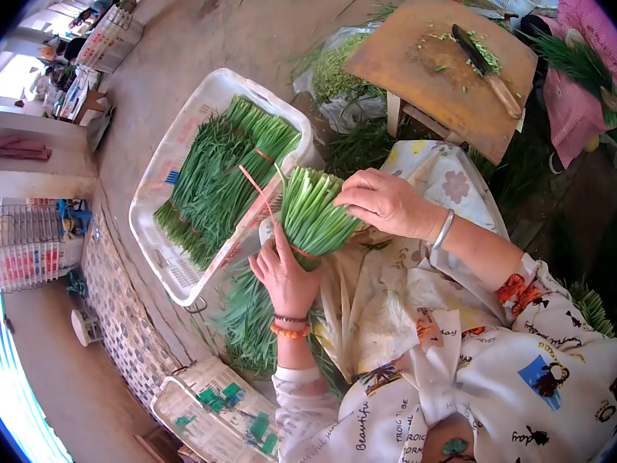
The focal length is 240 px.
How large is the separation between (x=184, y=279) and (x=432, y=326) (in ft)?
2.666

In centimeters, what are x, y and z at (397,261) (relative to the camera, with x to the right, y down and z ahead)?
(17.9, 6.1, 45.4)

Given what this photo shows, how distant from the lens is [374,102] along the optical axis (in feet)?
2.455

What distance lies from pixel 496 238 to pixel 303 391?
1.133 ft

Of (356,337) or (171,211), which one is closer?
(356,337)

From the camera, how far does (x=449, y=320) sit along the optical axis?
23.1cm

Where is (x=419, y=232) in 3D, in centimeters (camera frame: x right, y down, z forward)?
(12.8, 0.1, 25.4)

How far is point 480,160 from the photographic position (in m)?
0.619

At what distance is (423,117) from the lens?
0.519 meters

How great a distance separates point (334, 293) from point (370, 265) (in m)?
0.093

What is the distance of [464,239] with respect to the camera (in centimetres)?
23.5

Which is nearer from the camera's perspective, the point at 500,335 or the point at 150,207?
the point at 500,335

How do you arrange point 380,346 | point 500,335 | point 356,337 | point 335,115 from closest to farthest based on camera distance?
point 500,335 < point 380,346 < point 356,337 < point 335,115

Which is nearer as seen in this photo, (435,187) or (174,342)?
(435,187)

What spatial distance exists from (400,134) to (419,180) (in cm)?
41.0

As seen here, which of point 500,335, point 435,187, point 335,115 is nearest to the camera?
point 500,335

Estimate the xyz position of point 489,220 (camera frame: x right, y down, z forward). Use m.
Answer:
(0.311, -0.019, 0.319)

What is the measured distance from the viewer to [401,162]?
608mm

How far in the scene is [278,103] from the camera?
525mm

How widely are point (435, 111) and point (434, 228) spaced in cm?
27.4

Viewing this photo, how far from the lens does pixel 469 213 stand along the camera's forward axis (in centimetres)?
34.5

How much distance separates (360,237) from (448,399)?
0.368 m

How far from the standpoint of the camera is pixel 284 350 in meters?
0.321
